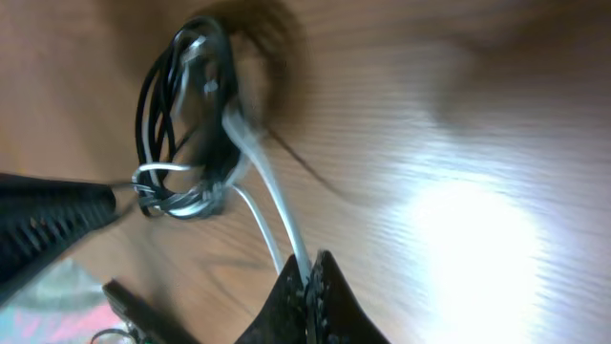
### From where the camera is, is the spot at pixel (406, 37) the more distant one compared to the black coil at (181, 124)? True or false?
false

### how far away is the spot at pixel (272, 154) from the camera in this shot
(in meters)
0.187

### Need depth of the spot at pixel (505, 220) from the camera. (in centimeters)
12.2

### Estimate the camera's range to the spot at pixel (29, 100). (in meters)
0.465

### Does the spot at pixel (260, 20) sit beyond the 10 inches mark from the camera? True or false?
false

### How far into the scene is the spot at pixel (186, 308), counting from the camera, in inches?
15.1

